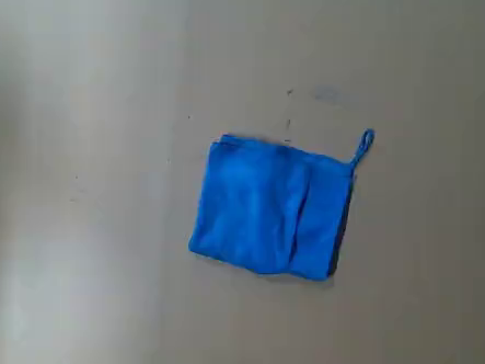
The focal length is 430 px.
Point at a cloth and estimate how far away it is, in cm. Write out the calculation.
Pixel: (275, 207)
Edges: (204, 176), (348, 209)
Size in the image = √((348 − 204)² + (209 − 176)²) = 148 px
Actual size ≈ 17.3 cm
Distance = focal length × actual size ÷ size in the image = 430 × 17.3 ÷ 148 = 50.3 cm
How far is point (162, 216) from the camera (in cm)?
51.5
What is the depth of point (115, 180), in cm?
51.2
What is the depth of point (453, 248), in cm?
50.1
